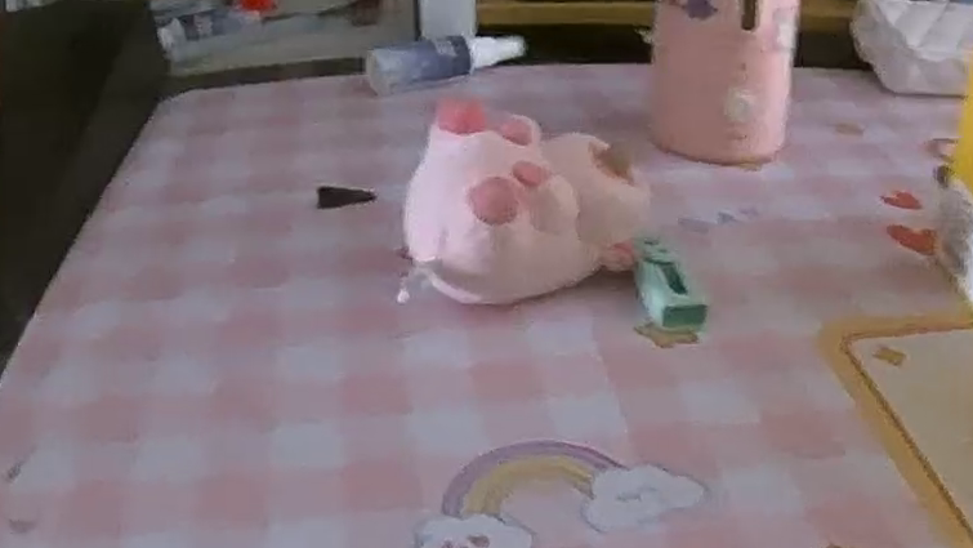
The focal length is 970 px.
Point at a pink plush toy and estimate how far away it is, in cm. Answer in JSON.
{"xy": [508, 212], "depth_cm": 38.6}
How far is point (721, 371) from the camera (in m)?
0.396
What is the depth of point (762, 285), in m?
0.452
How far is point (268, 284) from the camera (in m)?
0.448
